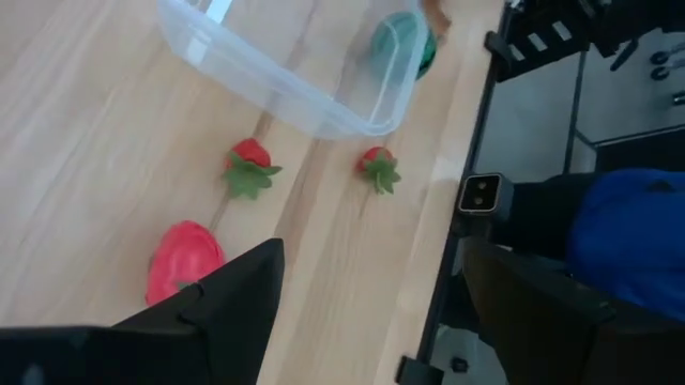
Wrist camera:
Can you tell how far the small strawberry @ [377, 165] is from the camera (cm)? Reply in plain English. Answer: From where the picture was taken, the small strawberry @ [377, 165] is about 30.5 cm away.
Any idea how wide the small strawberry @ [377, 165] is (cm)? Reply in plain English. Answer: The small strawberry @ [377, 165] is roughly 3.6 cm across.
